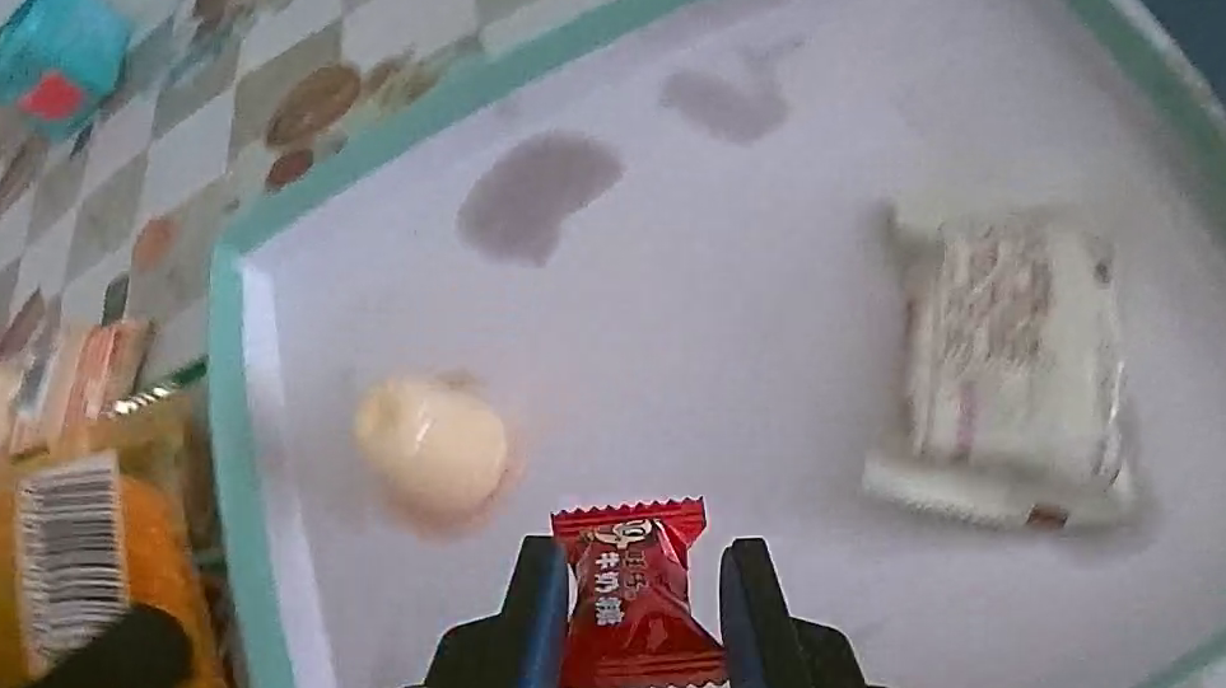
Trading the positions of the pale round jelly cup and the small red candy seen at <637, 590>, which of them, the small red candy seen at <637, 590> or the pale round jelly cup, moves to the left? Answer in JSON. Answer: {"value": "the small red candy"}
Starting at the small red candy seen at <637, 590> in the picture, which direction, right or left, leads horizontally to the pale round jelly cup? Answer in JSON. Answer: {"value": "left"}
Is the white wrapped snack farther from the left or right edge of the photo? Answer in JSON. Answer: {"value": "left"}
Should a rope on the white wrapped snack be pulled leftwards to centre it in the frame? Answer in JSON. Answer: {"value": "yes"}
Would the small red candy seen at <637, 590> take up less of the picture if it were relocated to the pale round jelly cup's position? Answer in JSON. Answer: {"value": "yes"}
For a time-of-flight sensor at the lens, would the pale round jelly cup or the small red candy seen at <637, 590> return its echo later? Answer the small red candy seen at <637, 590> or the pale round jelly cup. Answer in JSON. Answer: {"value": "the pale round jelly cup"}
